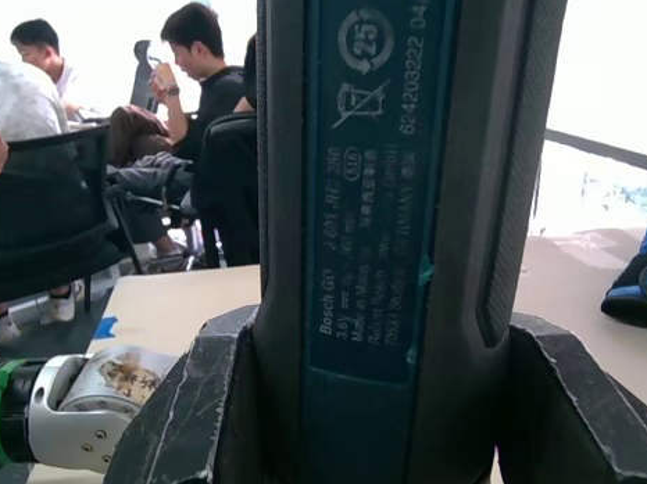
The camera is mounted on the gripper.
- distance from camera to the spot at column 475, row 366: 7 centimeters
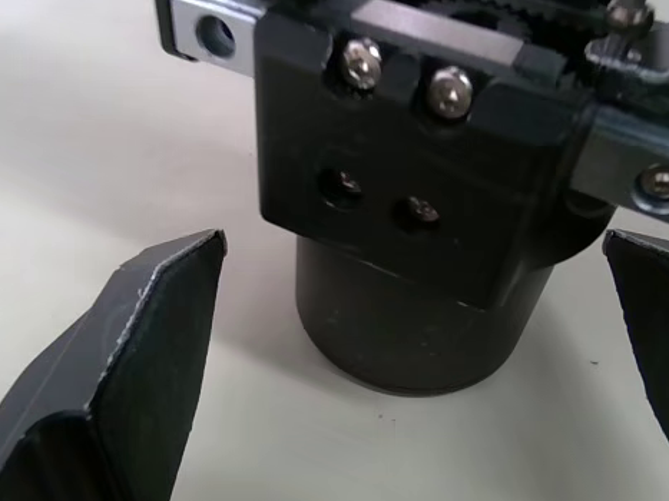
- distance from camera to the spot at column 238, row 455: 10 centimeters
